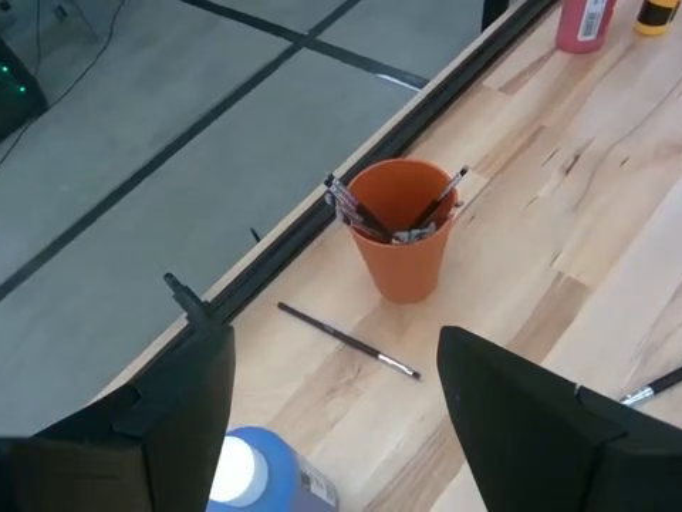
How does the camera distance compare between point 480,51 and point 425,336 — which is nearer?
point 425,336

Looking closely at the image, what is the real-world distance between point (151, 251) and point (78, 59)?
5.467 feet

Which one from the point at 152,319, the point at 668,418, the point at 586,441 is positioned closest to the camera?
the point at 586,441

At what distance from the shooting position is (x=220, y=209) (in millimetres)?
1712

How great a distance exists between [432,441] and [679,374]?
0.178 metres

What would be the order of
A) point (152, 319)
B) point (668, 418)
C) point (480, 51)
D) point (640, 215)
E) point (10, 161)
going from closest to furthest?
1. point (668, 418)
2. point (640, 215)
3. point (480, 51)
4. point (152, 319)
5. point (10, 161)

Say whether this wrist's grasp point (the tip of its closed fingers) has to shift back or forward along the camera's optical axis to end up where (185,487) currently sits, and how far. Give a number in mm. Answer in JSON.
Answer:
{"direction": "back", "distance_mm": 41}

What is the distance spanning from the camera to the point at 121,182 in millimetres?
1904

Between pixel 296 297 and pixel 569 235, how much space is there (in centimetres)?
24.9

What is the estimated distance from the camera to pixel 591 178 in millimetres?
449

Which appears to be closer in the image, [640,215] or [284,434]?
[284,434]

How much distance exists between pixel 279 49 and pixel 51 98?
4.231 feet

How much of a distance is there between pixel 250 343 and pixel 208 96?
1992 millimetres

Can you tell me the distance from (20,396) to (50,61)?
2116 millimetres

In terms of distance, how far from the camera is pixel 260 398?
38.2 centimetres

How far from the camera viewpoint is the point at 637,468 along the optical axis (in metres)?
0.056

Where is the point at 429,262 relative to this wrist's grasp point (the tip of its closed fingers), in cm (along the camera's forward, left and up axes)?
(24.3, -6.5, 1.5)

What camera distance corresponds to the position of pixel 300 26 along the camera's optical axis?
2.322 meters

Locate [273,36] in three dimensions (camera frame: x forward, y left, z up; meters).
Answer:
(2.318, 0.346, 1.115)

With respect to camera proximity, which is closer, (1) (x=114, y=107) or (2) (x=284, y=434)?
(2) (x=284, y=434)

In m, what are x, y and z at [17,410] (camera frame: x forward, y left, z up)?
(1.377, 1.035, -0.494)

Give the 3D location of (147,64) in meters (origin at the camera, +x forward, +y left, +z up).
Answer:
(2.397, 1.045, 1.030)

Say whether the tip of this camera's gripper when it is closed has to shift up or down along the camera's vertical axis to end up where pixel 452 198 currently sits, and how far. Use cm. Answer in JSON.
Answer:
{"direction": "up", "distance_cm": 6.0}

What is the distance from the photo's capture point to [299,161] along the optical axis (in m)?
1.780

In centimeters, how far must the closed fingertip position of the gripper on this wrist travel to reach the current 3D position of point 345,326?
29.9

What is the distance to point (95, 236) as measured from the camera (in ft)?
5.746

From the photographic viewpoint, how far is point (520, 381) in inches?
3.13
